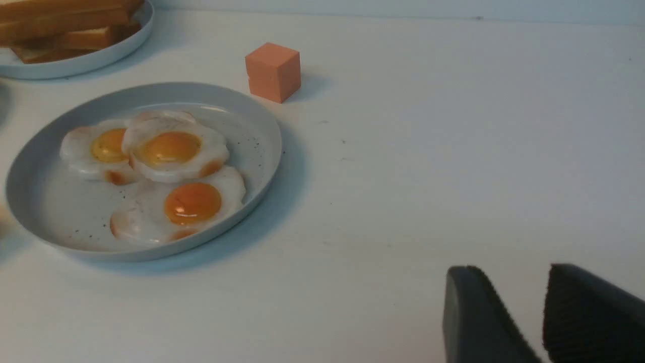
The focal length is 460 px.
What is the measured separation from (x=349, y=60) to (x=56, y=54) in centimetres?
28.4

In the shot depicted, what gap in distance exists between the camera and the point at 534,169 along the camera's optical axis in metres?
0.345

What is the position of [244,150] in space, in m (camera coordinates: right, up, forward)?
(-0.068, 0.031, 0.355)

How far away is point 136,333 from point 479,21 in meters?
0.477

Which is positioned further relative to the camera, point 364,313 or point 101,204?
point 101,204

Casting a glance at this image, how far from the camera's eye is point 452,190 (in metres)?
0.329

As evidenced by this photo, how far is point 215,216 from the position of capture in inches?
11.80

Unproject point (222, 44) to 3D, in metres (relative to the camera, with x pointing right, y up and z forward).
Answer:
(-0.117, 0.156, 0.489)

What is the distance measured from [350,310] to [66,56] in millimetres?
383

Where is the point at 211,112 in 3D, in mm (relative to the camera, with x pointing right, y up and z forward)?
(-102, 65, 388)

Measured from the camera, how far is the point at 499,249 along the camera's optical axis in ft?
0.950

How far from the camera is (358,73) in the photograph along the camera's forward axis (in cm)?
44.6

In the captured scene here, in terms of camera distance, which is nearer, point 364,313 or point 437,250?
point 364,313

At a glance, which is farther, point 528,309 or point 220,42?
point 220,42

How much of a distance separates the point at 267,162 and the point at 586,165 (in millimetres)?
241

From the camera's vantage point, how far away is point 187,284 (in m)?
0.271

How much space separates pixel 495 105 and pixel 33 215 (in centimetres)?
36.8

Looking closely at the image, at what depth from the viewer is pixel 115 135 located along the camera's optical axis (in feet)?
1.157

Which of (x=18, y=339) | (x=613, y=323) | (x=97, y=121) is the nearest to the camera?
(x=613, y=323)

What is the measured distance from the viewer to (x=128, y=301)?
0.859 feet

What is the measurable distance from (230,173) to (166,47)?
0.235 m

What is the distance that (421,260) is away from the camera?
28.3 centimetres

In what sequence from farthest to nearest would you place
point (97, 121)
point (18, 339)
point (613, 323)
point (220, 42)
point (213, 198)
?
point (220, 42) > point (97, 121) > point (213, 198) > point (18, 339) > point (613, 323)
